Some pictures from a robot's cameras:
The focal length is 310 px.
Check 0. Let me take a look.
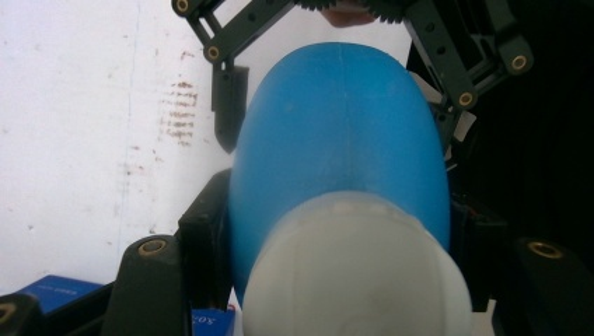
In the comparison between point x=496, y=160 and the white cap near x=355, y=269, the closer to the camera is the white cap near x=355, y=269.
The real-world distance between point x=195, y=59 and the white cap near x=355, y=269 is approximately 0.344 m.
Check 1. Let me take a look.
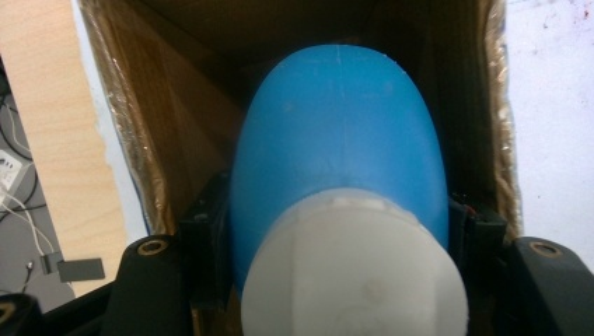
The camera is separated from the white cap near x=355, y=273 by 0.050 m.
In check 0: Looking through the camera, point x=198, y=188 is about 0.361 m away.
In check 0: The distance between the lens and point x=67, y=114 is 0.355 m.
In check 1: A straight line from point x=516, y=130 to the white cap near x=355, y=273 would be 0.244 m long.
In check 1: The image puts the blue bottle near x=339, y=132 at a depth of 0.066 m.
